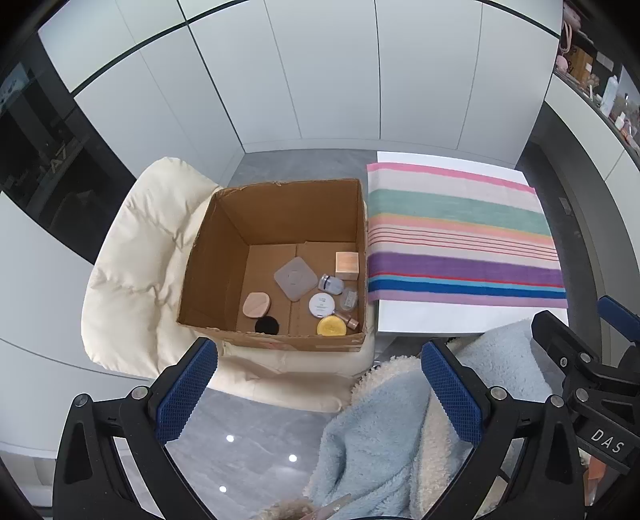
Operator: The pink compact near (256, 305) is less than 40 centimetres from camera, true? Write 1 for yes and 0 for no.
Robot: 0
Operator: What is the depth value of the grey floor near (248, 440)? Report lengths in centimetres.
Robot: Roughly 78.6 centimetres.
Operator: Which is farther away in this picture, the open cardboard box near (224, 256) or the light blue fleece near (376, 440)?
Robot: The open cardboard box.
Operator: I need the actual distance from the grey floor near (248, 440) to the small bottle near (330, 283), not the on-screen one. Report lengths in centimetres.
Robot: Roughly 75.9 centimetres.
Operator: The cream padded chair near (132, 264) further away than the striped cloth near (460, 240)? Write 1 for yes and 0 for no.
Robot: 0
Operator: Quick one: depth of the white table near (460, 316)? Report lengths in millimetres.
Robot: Roughly 455 millimetres.
